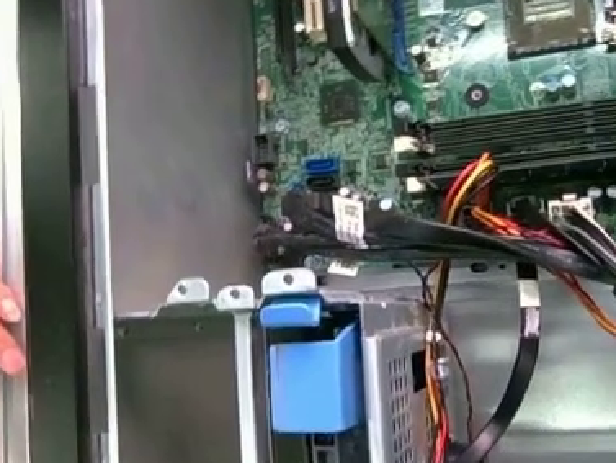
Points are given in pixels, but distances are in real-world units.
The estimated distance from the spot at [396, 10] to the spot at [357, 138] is 7 cm.
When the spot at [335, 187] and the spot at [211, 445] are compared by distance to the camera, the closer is the spot at [211, 445].
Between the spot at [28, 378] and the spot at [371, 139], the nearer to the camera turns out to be the spot at [28, 378].
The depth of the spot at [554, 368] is 31 cm.
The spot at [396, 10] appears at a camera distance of 33 cm.
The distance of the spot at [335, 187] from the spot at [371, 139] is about 3 cm.
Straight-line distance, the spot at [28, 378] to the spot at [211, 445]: 11 cm.
